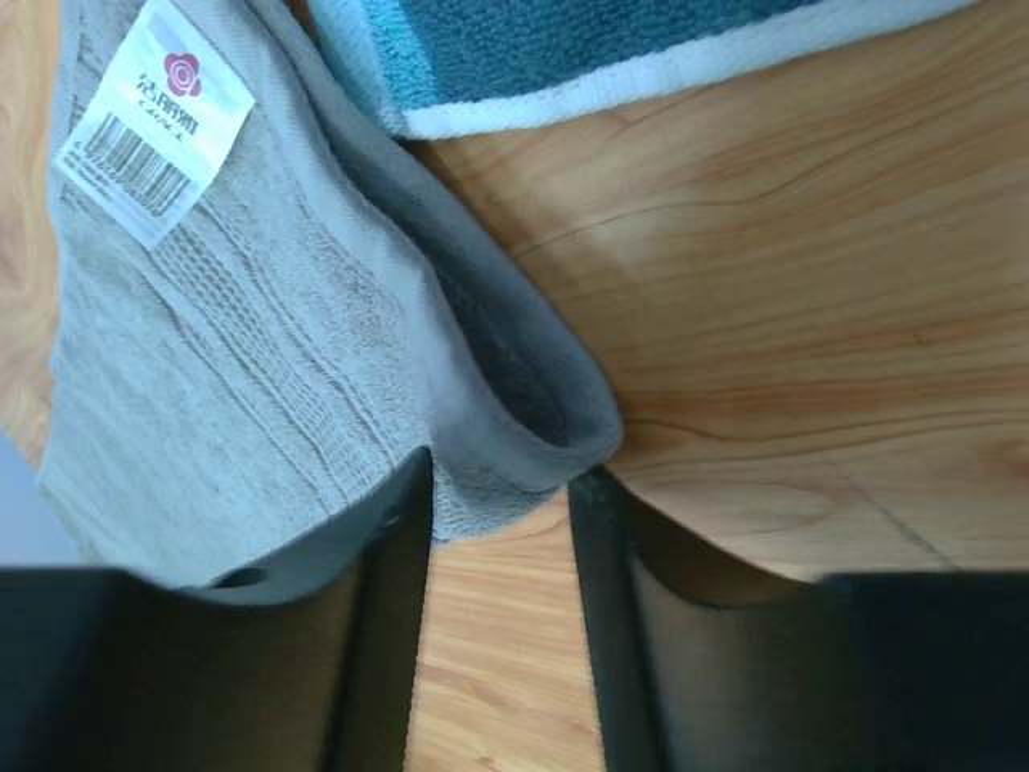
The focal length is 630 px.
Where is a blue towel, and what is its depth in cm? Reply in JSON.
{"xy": [438, 68], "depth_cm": 10.7}
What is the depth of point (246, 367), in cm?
20.9
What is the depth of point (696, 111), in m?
0.091
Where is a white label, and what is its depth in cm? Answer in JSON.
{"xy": [151, 140], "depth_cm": 16.0}
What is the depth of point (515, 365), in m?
0.134
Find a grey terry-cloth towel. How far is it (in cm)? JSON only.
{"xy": [327, 322], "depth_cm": 16.7}
